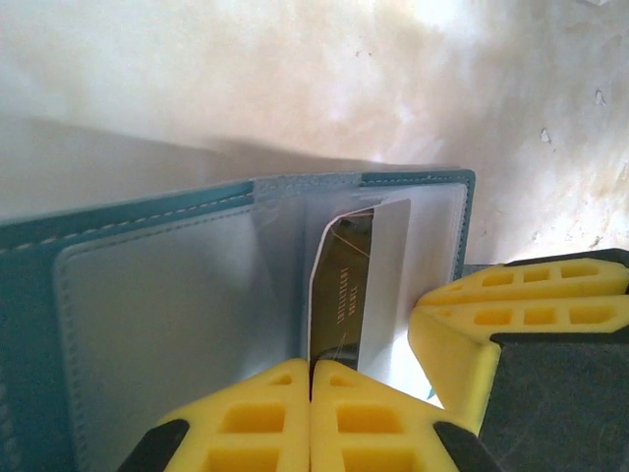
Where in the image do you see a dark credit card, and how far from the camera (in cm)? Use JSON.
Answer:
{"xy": [346, 285], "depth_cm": 11.3}

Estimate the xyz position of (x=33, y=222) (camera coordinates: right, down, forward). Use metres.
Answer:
(-0.051, -0.003, 0.071)

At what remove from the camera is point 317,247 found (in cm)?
11.2

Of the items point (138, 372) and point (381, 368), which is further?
point (381, 368)

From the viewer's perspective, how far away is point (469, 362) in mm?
103

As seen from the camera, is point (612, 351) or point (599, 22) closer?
point (612, 351)

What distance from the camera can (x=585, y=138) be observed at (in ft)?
0.666

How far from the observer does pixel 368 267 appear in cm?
12.0

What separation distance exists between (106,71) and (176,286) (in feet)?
0.156

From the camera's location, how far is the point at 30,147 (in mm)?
73

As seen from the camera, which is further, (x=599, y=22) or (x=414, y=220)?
(x=599, y=22)

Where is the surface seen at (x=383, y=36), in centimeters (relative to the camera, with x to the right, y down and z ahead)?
(2.2, -5.9, 11.1)

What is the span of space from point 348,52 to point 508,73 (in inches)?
3.21

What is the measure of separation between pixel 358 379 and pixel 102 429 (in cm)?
5.9

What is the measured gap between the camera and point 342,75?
0.107 metres

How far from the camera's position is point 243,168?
98mm

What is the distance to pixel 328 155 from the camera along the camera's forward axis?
4.42 inches

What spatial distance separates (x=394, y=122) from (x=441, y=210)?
4.1cm
